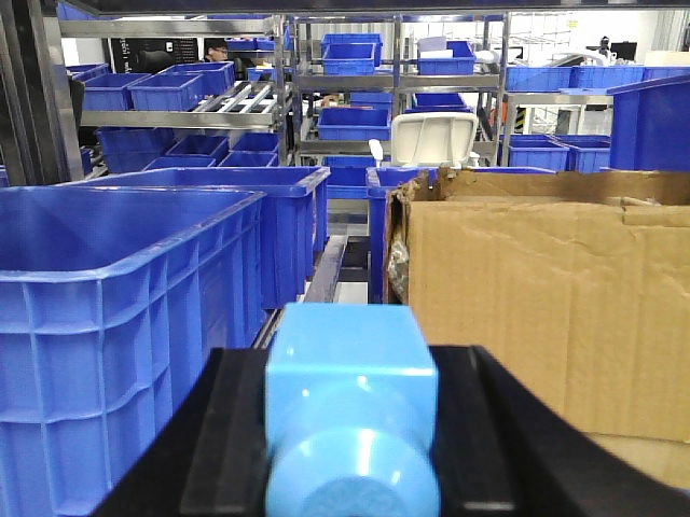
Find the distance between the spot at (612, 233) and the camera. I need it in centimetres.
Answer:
Approximately 33.7cm.
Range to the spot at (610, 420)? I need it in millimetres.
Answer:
Approximately 356mm.
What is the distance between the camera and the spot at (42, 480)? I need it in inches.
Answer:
I'd estimate 11.6in.
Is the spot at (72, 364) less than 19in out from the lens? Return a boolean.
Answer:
true
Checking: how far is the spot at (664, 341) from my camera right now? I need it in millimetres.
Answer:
Estimated at 341mm.
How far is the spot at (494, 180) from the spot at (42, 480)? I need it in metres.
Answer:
That's roughly 0.528m.
